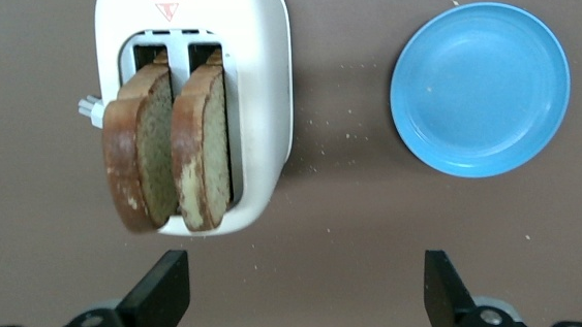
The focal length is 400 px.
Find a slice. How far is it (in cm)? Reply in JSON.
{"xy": [200, 143], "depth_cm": 24.0}
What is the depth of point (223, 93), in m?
0.307
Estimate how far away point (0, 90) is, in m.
0.465
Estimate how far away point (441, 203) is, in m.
0.502
